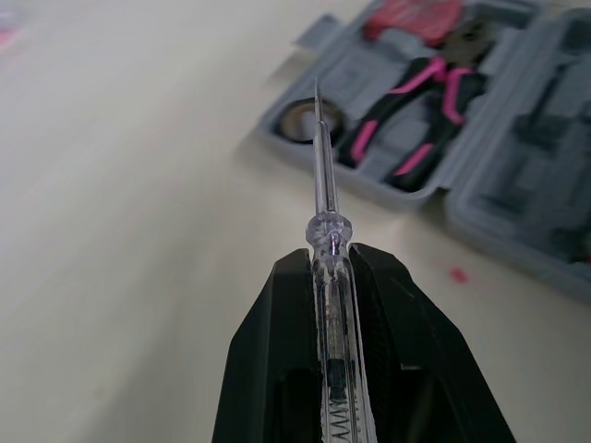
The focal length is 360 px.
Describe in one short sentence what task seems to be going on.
A gripper is handling a tool near an open toolbox.
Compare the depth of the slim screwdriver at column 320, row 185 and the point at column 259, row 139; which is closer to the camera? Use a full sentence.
When the slim screwdriver at column 320, row 185 and the point at column 259, row 139 are compared by distance to the camera, the closer is the slim screwdriver at column 320, row 185.
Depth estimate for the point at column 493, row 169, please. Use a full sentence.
The camera is separated from the point at column 493, row 169 by 0.194 m.
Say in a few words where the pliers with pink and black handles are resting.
In the open grey case
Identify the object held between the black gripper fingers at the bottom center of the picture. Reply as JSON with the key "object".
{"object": "screwdriver with a clear handle"}
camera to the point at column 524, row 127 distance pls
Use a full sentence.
The camera sees the point at column 524, row 127 at a depth of 0.204 m.
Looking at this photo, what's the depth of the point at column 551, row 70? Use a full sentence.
Measured from the camera, the point at column 551, row 70 is 0.222 m away.
